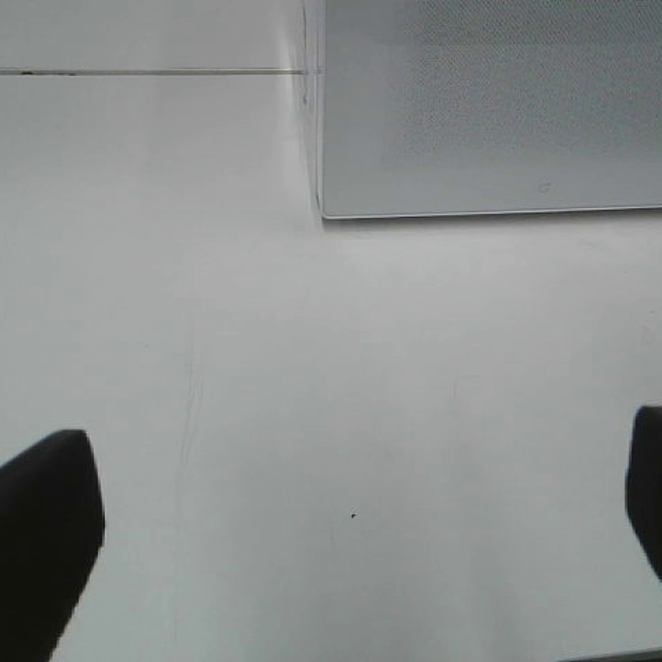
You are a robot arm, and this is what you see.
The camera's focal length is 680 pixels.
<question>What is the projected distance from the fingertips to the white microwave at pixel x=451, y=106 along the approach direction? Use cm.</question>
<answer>38.8 centimetres</answer>
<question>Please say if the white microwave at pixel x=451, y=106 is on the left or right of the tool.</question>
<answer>right</answer>
